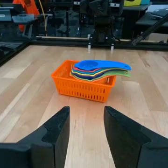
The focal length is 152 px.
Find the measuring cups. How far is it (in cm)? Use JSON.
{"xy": [100, 69], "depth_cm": 35.2}
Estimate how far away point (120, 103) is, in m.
0.367
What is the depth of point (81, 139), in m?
0.277
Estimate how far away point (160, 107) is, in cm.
35.4
